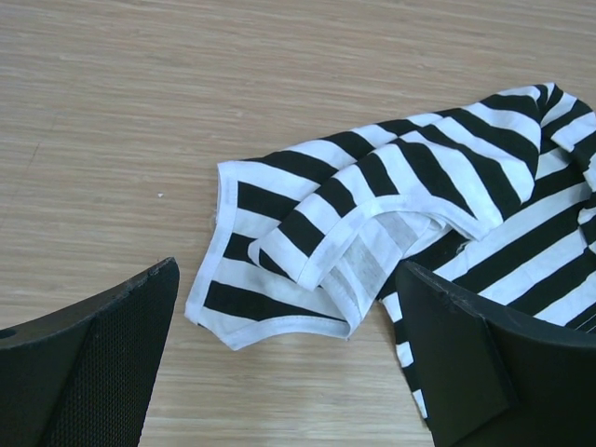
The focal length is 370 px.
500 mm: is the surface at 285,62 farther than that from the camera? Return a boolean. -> False
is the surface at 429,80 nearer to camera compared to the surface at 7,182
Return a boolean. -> False
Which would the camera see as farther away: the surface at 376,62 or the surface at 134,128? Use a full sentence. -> Comparing how far the surface at 376,62 and the surface at 134,128 are from the camera, the farther is the surface at 376,62.
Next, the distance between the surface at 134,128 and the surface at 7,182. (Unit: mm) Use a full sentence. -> From the surface at 134,128 to the surface at 7,182 it is 101 mm.
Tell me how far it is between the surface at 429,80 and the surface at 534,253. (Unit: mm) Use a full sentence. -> Measured point to point, the surface at 429,80 and the surface at 534,253 are 184 mm apart.
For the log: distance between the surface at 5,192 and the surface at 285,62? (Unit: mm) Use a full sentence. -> The surface at 285,62 lies at a distance from the surface at 5,192 of about 253 mm.
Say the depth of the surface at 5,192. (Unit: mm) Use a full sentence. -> The surface at 5,192 is at a depth of 274 mm.
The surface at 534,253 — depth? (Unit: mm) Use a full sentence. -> The depth of the surface at 534,253 is 306 mm.
